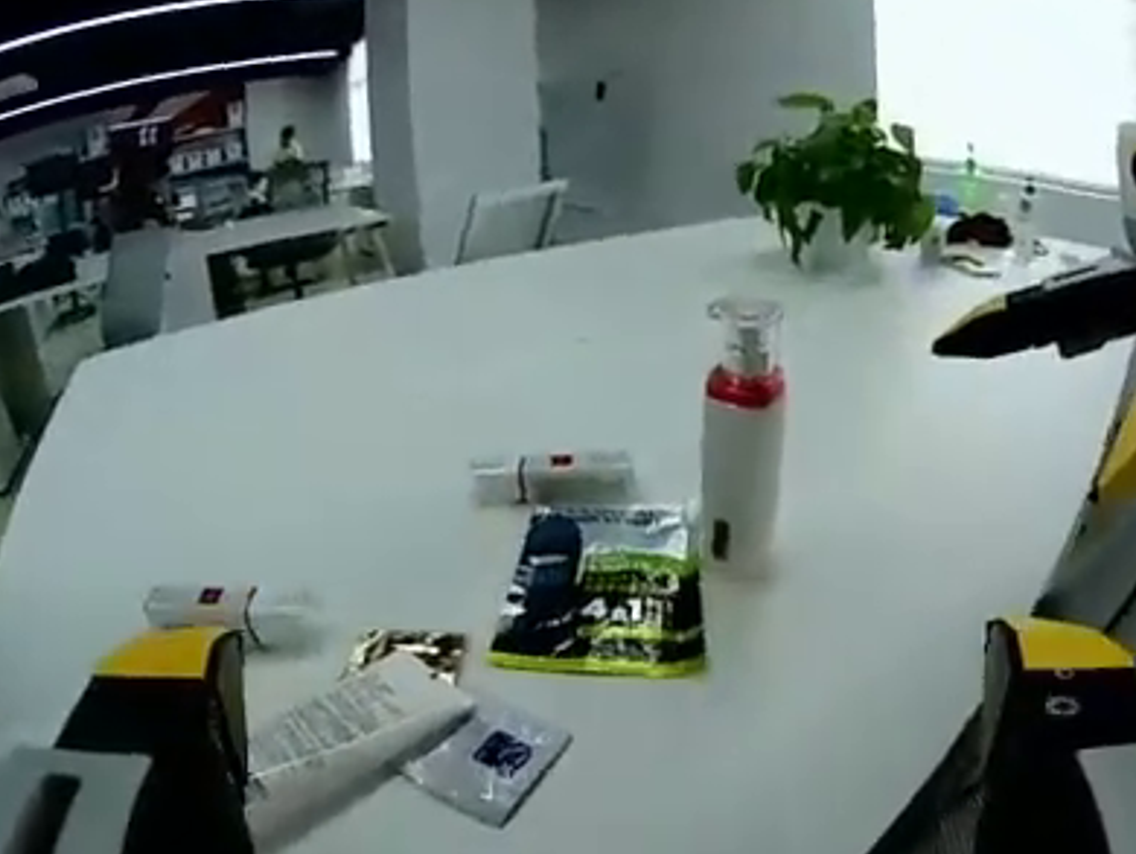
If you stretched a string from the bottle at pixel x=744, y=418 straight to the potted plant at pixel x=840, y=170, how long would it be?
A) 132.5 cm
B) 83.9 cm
B) 83.9 cm
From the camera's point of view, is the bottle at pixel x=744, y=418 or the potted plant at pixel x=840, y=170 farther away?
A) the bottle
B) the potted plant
B) the potted plant
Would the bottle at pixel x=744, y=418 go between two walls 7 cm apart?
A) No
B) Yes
B) Yes
